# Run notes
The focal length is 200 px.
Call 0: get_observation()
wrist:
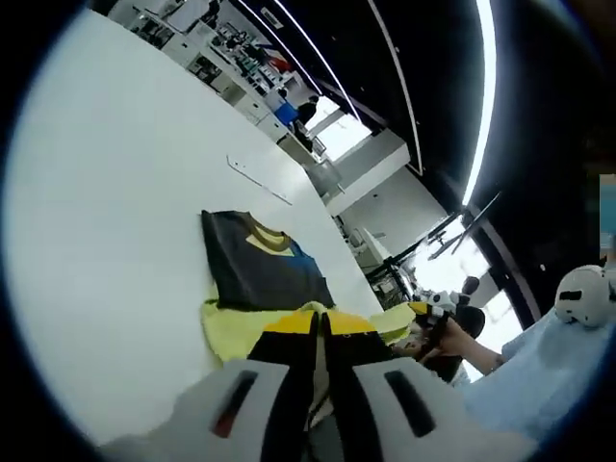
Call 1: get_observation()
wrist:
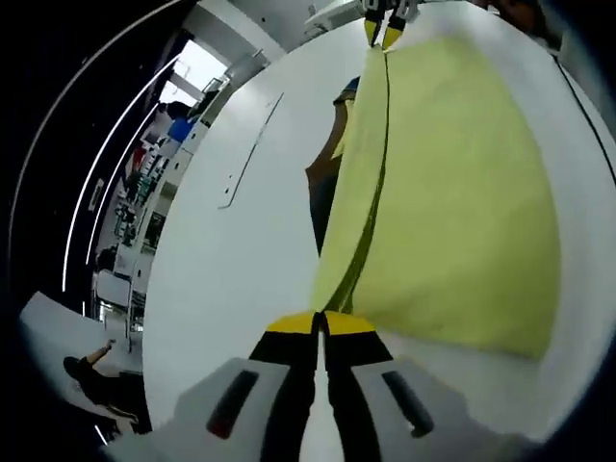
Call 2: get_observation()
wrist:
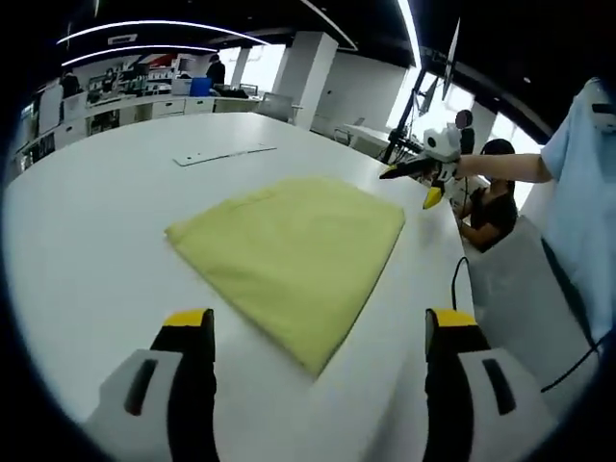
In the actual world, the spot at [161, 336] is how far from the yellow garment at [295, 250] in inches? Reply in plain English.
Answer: Best guess: 6.9 inches.
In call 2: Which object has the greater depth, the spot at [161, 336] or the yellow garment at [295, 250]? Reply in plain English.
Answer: It's the yellow garment at [295, 250].
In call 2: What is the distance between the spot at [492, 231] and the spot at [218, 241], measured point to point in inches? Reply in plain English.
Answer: My estimate is 44.2 inches.
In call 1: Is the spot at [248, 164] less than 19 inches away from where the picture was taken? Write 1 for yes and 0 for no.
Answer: 1
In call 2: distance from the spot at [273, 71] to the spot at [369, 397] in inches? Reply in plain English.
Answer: Roughly 231.5 inches in a straight line.
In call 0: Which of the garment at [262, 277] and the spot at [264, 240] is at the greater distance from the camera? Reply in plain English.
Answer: The spot at [264, 240], by depth.
